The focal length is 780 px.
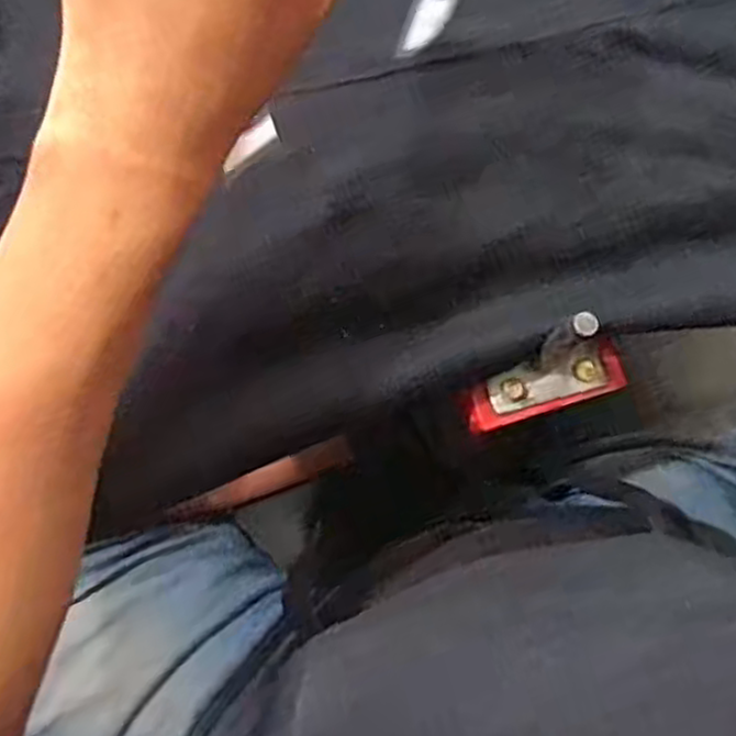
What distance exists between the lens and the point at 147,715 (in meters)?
0.533

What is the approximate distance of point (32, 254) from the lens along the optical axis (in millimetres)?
237

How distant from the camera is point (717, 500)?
544 millimetres

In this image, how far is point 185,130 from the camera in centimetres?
22.3

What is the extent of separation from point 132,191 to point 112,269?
2.5 cm

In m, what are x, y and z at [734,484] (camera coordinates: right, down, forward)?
(0.255, 0.075, 0.558)

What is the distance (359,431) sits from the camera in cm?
58.3

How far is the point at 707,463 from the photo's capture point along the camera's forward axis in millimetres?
553

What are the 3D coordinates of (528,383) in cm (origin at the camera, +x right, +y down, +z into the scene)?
(7.9, 0.4, 38.7)

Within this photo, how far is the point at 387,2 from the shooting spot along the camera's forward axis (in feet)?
1.196

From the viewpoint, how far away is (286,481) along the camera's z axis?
0.580m

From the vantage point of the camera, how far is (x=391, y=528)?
0.581 m

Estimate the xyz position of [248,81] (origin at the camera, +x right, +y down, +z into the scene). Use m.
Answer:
(-0.036, -0.088, 0.225)
